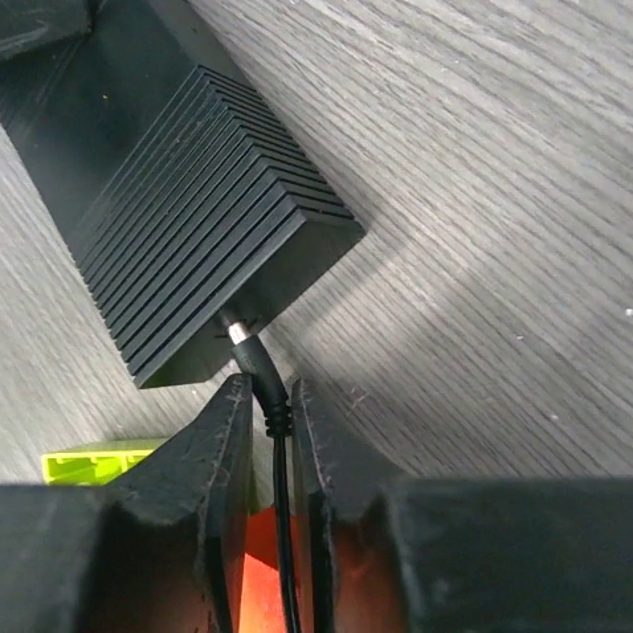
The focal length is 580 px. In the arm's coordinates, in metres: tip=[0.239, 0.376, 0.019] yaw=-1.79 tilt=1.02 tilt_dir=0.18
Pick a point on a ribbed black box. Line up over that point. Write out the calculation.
Ribbed black box: at (204, 221)
Going straight down, the gripper lands at: (285, 389)
Error right in the picture ≈ -0.004 m
Error up in the picture ≈ 0.041 m
Picture right, in the arm's axes = (cos(yaw), sin(yaw)) = (cos(-1.79), sin(-1.79)) = (-0.217, -0.976)
Picture up, in the arm's axes = (-sin(yaw), cos(yaw)) = (0.976, -0.217)
Move = error right × picture right + error up × picture up = -0.004 × (-0.217, -0.976) + 0.041 × (0.976, -0.217) = (0.041, -0.005) m
New position = tip + move = (0.239, 0.376) + (0.041, -0.005) = (0.280, 0.371) m
Distance to move = √(0.041² + (-0.005)²) = 0.041 m
Already lined up (within 0.02 m)? 0.041 ≥ 0.02, so no
